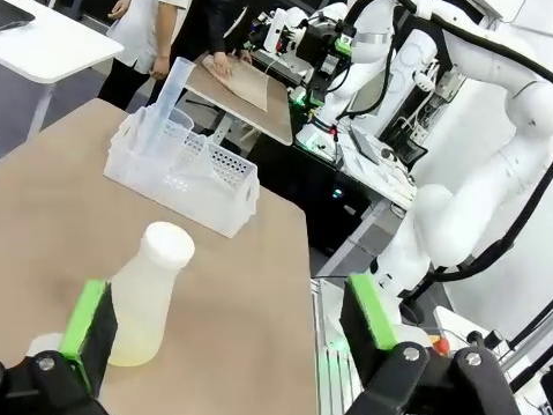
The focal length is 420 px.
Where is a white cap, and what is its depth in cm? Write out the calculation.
Pixel: (166, 242)
Opposite edges: (144, 234), (190, 257)
Size in pixels = sqrt((190 - 144)^2 + (257 - 234)^2) = 51 px
Actual size ≈ 5.0 cm
Distance = focal length * actual size / size in pixels = 420 * 5.0 / 51 = 41.2 cm
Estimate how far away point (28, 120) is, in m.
2.45
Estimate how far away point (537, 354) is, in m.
1.98
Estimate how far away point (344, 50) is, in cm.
58.2
